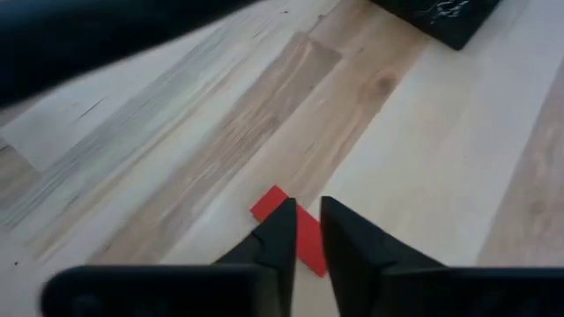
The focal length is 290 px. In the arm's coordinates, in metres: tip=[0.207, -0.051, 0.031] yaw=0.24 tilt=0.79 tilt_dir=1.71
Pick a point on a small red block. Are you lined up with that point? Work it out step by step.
Small red block: pixel (308, 239)
Where the gripper would land if it went straight down: (294, 235)
Offset right in the picture ≈ 0.008 m
Offset up in the picture ≈ -0.002 m
Picture right, in the arm's axes = (cos(yaw), sin(yaw)) = (cos(0.24), sin(0.24)) = (0.971, 0.238)
Picture up, in the arm's axes = (-sin(yaw), cos(yaw)) = (-0.238, 0.971)
Move = offset right × picture right + offset up × picture up = 0.008 × (0.971, 0.238) + (-0.002) × (-0.238, 0.971) = (0.008, 0.000) m
Target = tip + move = (0.207, -0.051) + (0.008, 0.000) = (0.215, -0.051) m
Distance to move = √(0.008² + 0.000²) = 0.008 m
Lined up (within 0.02 m)? 0.008 < 0.02, so yes
